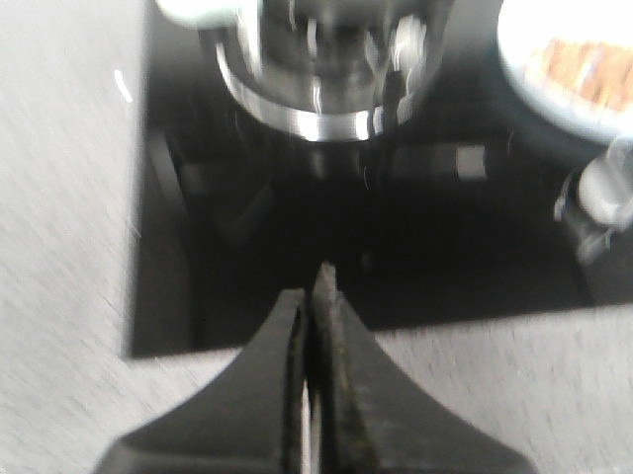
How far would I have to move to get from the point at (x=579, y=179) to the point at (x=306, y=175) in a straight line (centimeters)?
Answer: Approx. 20.2 centimetres
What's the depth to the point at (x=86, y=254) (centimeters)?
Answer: Approx. 31.7 centimetres
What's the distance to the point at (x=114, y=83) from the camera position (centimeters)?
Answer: Approx. 40.8 centimetres
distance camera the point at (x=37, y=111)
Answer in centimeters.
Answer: Approx. 38.8 centimetres
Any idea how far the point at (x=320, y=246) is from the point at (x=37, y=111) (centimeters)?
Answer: Approx. 25.5 centimetres
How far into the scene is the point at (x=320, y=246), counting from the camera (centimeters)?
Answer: Approx. 32.3 centimetres
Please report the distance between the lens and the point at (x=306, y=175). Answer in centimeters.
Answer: Approx. 35.6 centimetres
